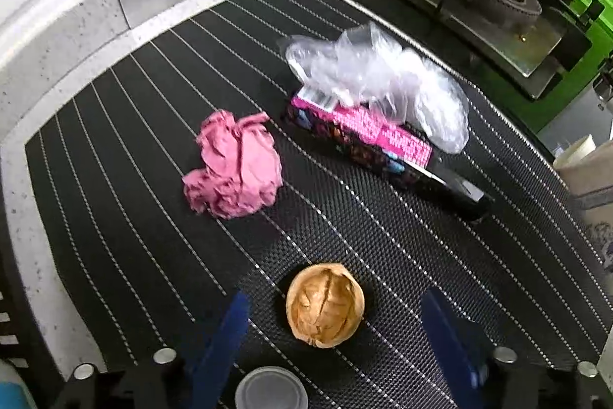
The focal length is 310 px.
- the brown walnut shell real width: 3.6 centimeters
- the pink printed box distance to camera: 14.2 centimeters
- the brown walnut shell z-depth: 13.6 centimeters
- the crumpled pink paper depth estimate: 11.8 centimeters
